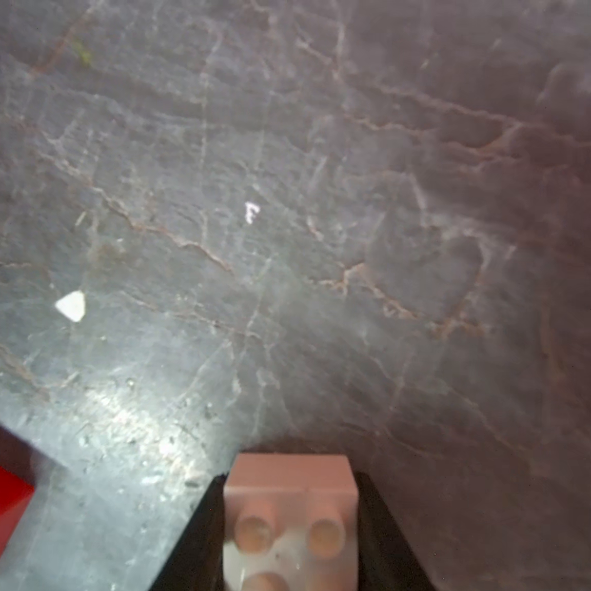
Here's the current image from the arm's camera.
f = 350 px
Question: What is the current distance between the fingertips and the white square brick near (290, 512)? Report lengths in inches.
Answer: 0.6 inches

